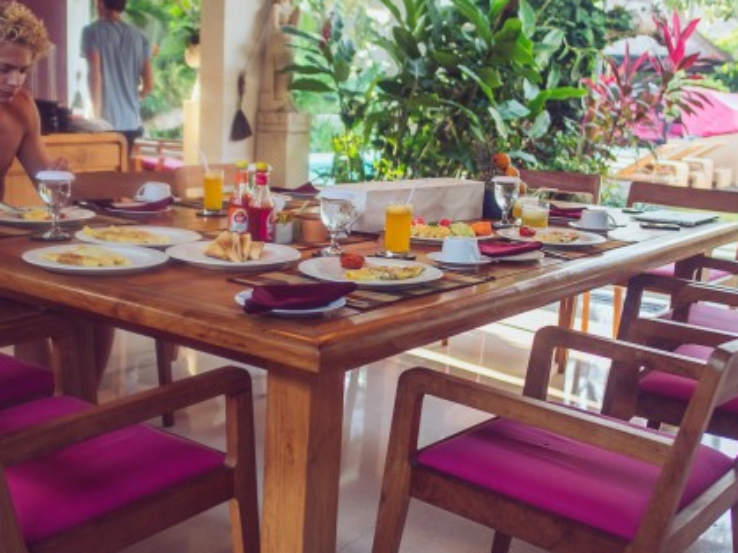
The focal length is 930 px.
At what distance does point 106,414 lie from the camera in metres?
1.42

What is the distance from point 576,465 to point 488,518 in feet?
0.61

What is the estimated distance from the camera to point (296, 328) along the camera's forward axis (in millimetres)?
1454

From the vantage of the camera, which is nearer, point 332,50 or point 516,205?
point 516,205

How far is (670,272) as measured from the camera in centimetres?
333

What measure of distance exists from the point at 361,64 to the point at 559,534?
5872 millimetres

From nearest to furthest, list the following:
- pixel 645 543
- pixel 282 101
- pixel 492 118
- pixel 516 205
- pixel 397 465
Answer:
pixel 645 543 < pixel 397 465 < pixel 516 205 < pixel 492 118 < pixel 282 101

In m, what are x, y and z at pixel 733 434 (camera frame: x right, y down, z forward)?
(0.78, 0.34, 2.00)

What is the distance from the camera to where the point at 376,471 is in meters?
2.67

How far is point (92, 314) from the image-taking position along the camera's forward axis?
70.8 inches

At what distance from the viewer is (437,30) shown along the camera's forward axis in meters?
5.32

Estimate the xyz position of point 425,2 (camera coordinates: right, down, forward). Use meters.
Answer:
(0.32, -1.57, 5.38)

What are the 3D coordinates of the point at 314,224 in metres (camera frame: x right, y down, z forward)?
(-0.14, -0.13, 2.30)

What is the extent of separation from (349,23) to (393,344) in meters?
9.43

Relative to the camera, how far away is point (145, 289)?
166 centimetres

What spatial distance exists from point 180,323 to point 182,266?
419 millimetres

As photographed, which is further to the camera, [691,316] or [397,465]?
[691,316]

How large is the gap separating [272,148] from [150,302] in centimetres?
498

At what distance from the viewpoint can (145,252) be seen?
6.28ft

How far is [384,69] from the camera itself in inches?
254

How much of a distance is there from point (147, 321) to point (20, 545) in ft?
1.36

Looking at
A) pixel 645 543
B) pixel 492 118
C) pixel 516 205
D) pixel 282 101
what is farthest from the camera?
pixel 282 101

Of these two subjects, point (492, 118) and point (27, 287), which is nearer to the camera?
point (27, 287)
